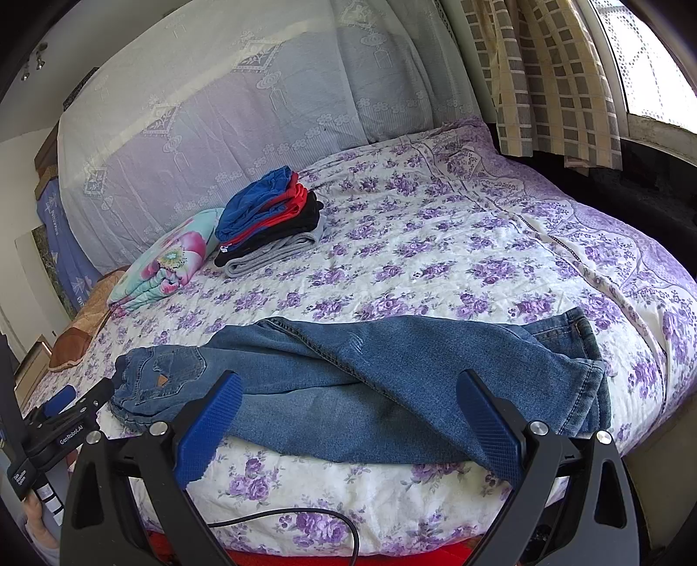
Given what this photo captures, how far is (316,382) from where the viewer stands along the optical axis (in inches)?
9.78

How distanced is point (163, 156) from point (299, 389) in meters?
1.078

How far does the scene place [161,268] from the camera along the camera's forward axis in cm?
61.2

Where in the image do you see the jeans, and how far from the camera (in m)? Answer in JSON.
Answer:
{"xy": [370, 383], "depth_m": 0.219}

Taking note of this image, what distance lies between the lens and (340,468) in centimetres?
18.5

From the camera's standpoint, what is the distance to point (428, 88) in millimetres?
696

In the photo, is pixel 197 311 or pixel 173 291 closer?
pixel 197 311

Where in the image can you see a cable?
(306, 510)

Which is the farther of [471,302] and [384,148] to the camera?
[384,148]

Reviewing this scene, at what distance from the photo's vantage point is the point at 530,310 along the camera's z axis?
24.5 cm

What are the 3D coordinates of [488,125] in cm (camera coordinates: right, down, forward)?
(47.6, -59.2, 69.2)

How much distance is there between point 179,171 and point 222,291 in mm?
665

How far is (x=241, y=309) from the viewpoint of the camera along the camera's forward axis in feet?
1.507

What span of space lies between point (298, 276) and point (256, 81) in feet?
2.548

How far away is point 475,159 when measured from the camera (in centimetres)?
63.8

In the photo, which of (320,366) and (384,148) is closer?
(320,366)

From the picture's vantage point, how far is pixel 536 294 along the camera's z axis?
0.260 meters

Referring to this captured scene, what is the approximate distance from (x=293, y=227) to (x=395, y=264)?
276 millimetres

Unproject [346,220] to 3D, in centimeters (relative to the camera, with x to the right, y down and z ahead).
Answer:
(-1.0, -19.4, 66.2)
